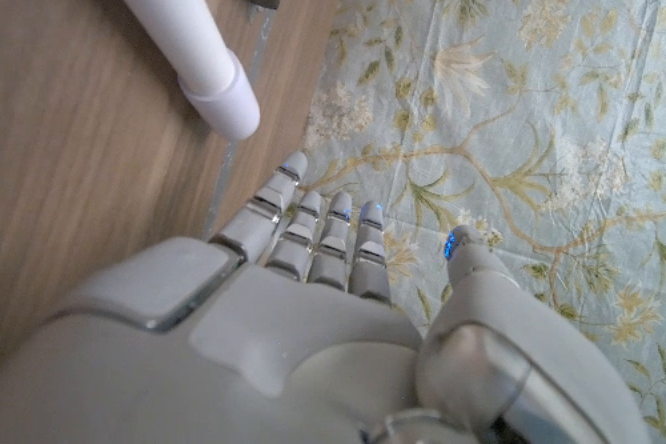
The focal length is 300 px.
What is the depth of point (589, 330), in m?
0.513
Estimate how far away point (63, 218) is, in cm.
12.1
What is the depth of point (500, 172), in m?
0.492
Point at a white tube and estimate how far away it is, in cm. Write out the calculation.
Position in the image: (207, 63)
Endpoints: (165, 56), (214, 22)
Size in the image = sqrt((214 - 165)^2 + (56 - 22)^2) = 60 px
Physical size: about 2.6 cm
Distance from the camera = focal length * physical size / size in the image = 300 * 2.6 / 60 = 13.0 cm
